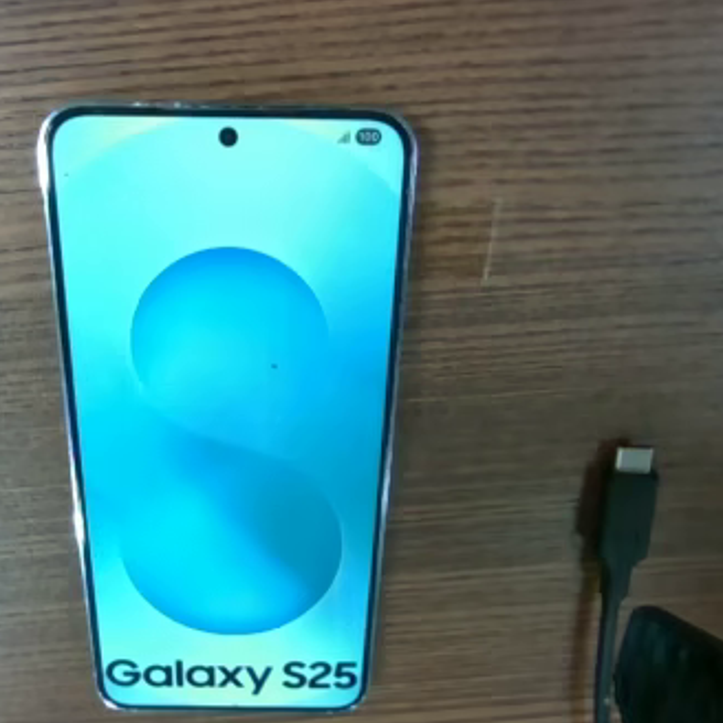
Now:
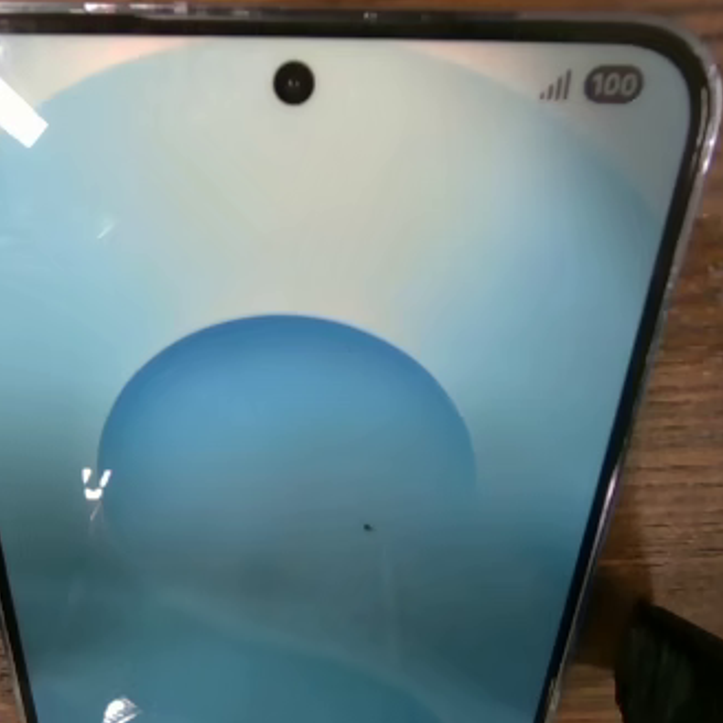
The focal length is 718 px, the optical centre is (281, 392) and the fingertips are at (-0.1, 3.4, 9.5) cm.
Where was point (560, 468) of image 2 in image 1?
[371, 326]
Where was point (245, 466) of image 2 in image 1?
[209, 338]
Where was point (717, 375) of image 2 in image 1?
[454, 284]
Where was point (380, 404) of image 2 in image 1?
[276, 292]
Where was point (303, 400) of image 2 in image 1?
[237, 296]
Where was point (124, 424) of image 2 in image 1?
[144, 313]
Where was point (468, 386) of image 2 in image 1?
[319, 282]
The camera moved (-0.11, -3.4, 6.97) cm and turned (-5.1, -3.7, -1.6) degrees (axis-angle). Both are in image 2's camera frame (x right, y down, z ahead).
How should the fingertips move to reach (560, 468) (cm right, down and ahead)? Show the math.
In image 1: (371, 326)
Lens distortion: small
Without the rotation = (371, 326) rotated by (5.1, 3.7, 1.6) degrees = (423, 263)
Shift in y = 263 - 468 = -205 px
Pixels from centre = 263 - 392 = -129 px
Depth = (focal length * move down - pixels from centre * move ahead) / shift = (718 * (-3.4) - (-129) * 6.97) / (-205) = (-2441.2 - (-899.13)) / (-205) = -1542.07 / (-205) = 7.5 cm
Right of the camera = (x - centre x) * depth / focal length = (560 - 281) * 7.5 / 718 = 2.9 cm
Down from the camera = (y - centre y) * depth / focal length = (468 - 392) * 7.5 / 718 = 0.8 cm
From the fingertips = (right, down, depth) - fingertips = (2.9, 0.8, 7.5) - (-0.1, 3.4, 9.5) = (3.0, -2.6, -2.0) cm
Between the fingers? no
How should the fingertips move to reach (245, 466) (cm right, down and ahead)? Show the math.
In image 1: (209, 338)
Lens distortion: small
Without the rotation = (209, 338) rotated by (5.1, 3.7, 1.6) degrees = (258, 272)
Shift in y = 272 - 466 = -194 px
Pixels from centre = 272 - 392 = -120 px
Depth = (focal length * move down - pixels from centre * move ahead) / shift = (718 * (-3.4) - (-120) * 6.97) / (-194) = (-2441.2 - (-836.4)) / (-194) = -1604.8 / (-194) = 8.3 cm
Right of the camera = (x - centre x) * depth / focal length = (245 - 281) * 8.3 / 718 = -0.4 cm
Down from the camera = (y - centre y) * depth / focal length = (466 - 392) * 8.3 / 718 = 0.9 cm
From the fingertips = (right, down, depth) - fingertips = (-0.4, 0.9, 8.3) - (-0.1, 3.4, 9.5) = (-0.3, -2.5, -1.2) cm
Between the fingers? no
